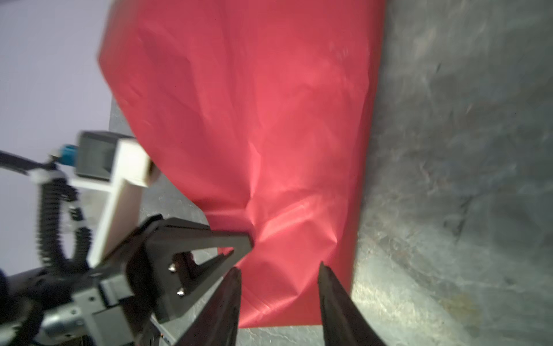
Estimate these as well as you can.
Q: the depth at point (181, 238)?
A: 15 cm
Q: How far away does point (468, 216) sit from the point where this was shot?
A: 14 cm
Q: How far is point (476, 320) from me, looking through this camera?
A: 13 cm
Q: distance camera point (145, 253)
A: 14 cm
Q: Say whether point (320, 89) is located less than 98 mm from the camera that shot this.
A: no
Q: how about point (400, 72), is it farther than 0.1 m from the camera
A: yes
